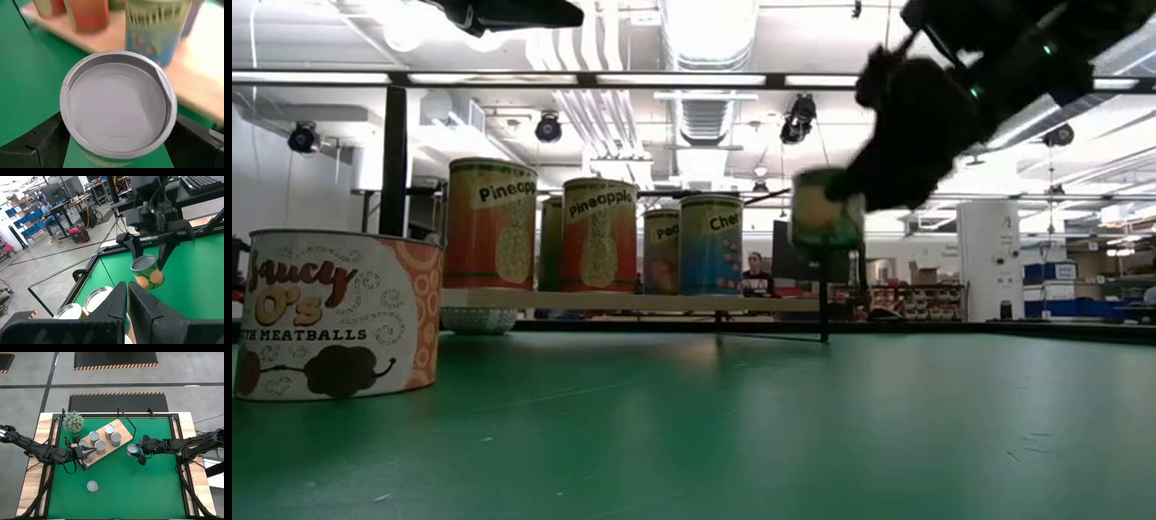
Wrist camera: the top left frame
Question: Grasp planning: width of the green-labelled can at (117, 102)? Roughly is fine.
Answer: Approximately 6 centimeters.

